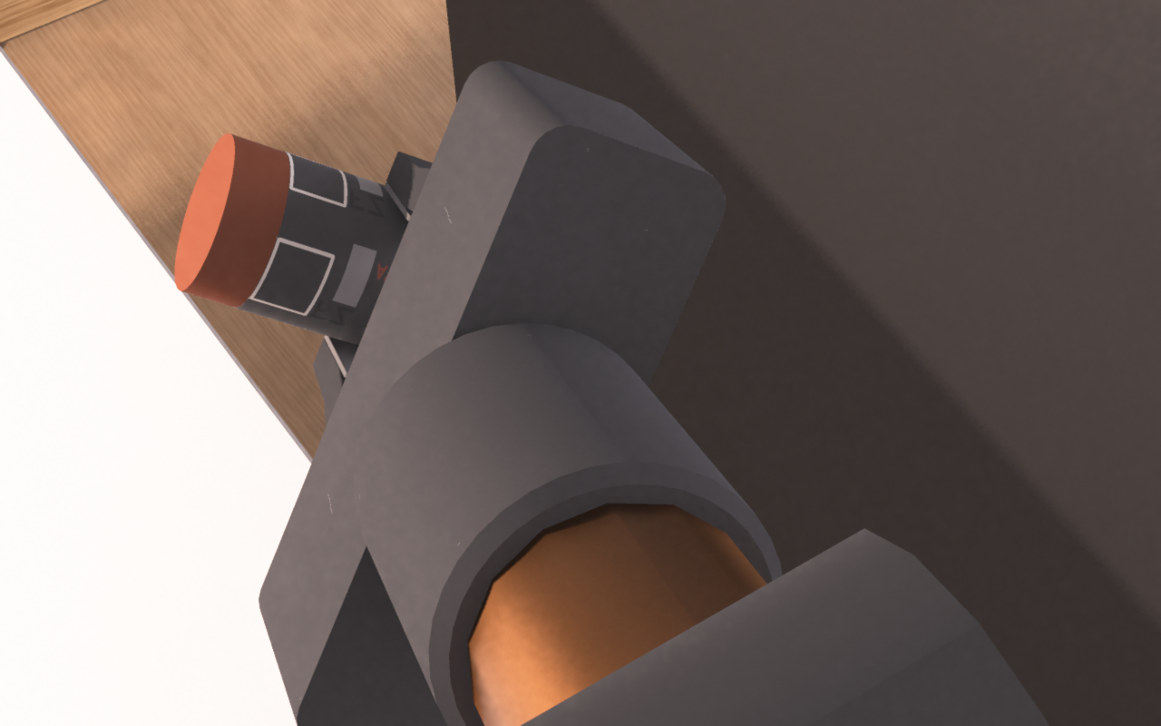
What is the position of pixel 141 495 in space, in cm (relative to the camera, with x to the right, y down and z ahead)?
(-18.4, 5.6, 87.6)

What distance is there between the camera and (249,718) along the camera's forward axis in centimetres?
83.6

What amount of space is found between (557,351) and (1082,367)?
69.3 cm

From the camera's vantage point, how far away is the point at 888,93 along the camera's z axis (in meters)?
1.06

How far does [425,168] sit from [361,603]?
0.13m

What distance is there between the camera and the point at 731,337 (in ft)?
4.86

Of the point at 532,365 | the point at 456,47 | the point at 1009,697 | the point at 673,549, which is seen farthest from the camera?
the point at 456,47

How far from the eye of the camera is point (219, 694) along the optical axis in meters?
0.84

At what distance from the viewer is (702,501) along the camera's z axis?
1.216 ft

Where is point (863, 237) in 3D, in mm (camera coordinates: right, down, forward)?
(161, -72, 1193)

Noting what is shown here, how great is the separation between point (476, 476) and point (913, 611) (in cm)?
10.5

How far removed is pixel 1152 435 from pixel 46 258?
539 millimetres

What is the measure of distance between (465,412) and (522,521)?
4.2 cm

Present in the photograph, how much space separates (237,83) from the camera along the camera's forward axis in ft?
6.30

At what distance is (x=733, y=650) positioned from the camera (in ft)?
0.99

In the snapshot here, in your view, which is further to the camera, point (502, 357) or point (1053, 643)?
point (1053, 643)

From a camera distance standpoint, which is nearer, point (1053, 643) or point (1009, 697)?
point (1009, 697)

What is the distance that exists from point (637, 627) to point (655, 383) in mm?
1376

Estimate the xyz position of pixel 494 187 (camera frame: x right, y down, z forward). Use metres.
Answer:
(-0.018, -0.036, 0.432)

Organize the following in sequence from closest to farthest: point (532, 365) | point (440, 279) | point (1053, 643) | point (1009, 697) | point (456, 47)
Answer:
1. point (1009, 697)
2. point (532, 365)
3. point (440, 279)
4. point (1053, 643)
5. point (456, 47)

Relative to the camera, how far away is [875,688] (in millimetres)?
289

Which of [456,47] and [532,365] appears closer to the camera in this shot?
[532,365]

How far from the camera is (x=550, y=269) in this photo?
1.412ft
